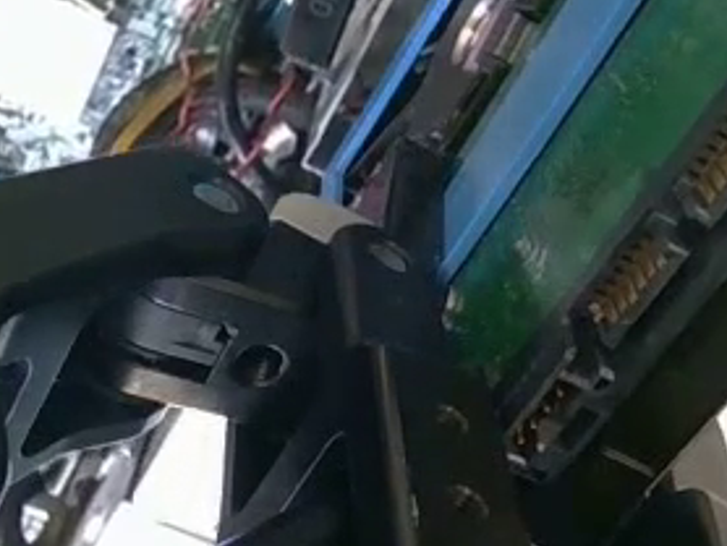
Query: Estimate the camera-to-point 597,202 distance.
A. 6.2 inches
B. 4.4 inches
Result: B.
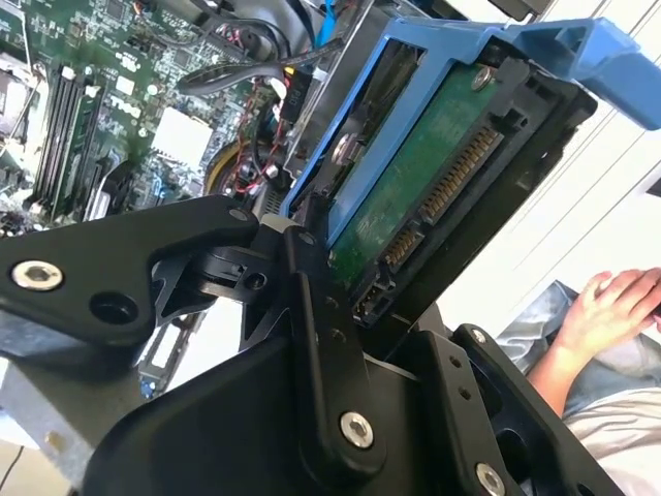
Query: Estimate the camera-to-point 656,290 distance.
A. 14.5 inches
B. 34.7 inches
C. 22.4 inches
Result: C.
